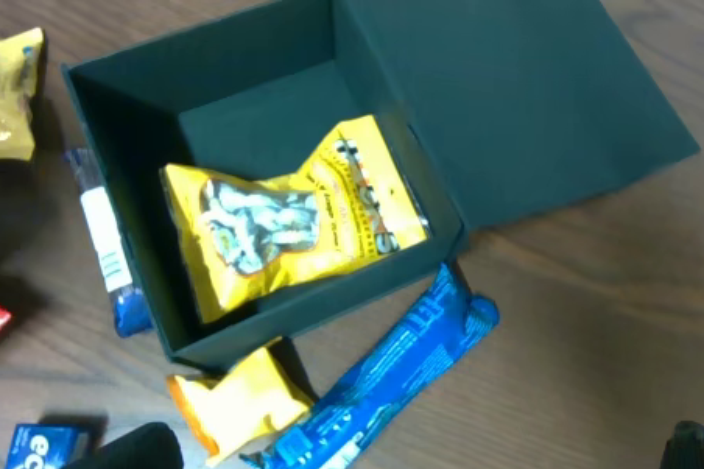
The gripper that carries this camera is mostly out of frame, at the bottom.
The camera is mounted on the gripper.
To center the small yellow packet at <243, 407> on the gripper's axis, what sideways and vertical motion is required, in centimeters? 10.4 cm left; 12.6 cm down
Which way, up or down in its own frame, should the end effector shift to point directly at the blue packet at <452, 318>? down
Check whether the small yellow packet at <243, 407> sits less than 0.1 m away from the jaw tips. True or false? false
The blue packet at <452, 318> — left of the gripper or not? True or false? false
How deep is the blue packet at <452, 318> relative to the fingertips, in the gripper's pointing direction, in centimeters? approximately 20.7 cm
